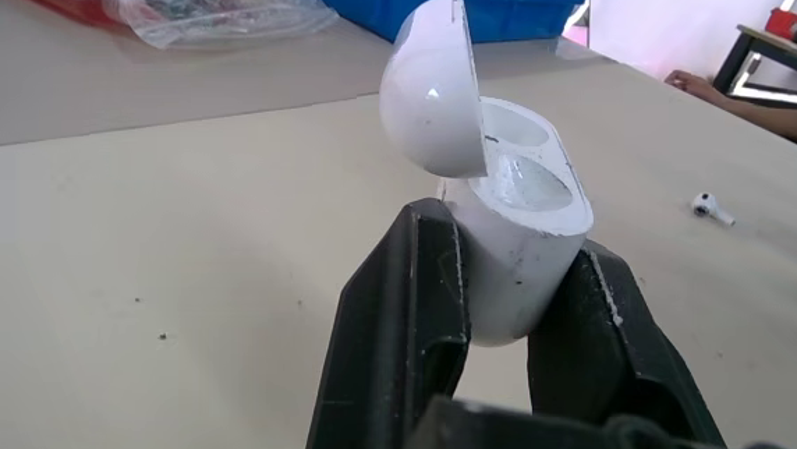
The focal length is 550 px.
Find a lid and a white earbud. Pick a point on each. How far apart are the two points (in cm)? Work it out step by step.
Lid: at (432, 110), depth ≈ 6.6 cm
White earbud: at (704, 205), depth ≈ 37.3 cm
Offset in the image plane ≈ 17.8 cm
Depth offset = 37.3 - 6.6 = 30.7 cm
Distance = √(offset in the image plane² + depth offset²) = √(17.8² + 30.7²) = 35.5 cm
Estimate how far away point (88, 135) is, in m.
0.251
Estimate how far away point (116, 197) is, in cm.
22.2
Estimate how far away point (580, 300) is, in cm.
7.4
